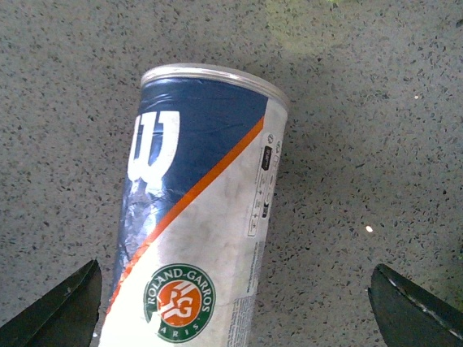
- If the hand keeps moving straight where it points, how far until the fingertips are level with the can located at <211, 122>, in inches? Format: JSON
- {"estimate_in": 1.8}
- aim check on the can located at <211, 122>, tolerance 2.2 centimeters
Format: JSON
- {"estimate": false}
